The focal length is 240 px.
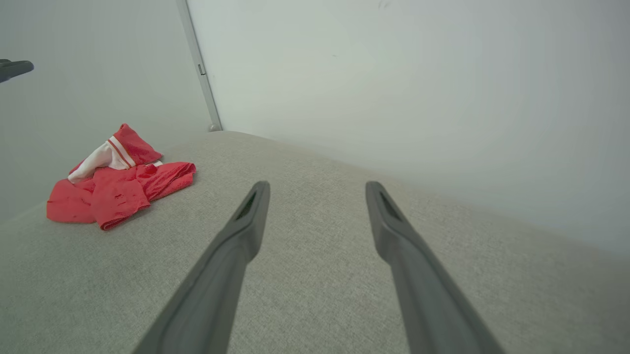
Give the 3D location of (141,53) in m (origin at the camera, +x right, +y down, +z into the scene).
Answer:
(-0.516, -0.356, 0.693)

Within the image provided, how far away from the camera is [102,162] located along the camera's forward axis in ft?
1.33

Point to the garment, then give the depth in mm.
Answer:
(118,186), 339 mm

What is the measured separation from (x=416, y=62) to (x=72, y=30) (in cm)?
81.8

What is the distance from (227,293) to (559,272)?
32.6cm

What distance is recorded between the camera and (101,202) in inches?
12.62

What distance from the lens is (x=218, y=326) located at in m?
0.06

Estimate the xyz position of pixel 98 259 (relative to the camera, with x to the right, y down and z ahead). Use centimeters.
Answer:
(-25.3, 10.1, 27.0)

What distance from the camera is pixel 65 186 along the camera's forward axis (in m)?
0.37

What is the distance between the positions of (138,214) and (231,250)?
1.118ft

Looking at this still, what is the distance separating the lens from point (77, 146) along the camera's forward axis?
0.63m

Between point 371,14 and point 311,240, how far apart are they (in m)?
0.43

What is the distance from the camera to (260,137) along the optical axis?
58.6 cm

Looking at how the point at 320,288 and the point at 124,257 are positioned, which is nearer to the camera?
the point at 320,288

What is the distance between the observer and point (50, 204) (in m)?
0.35

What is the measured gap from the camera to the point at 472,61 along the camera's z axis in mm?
388

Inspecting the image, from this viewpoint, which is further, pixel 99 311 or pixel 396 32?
pixel 396 32
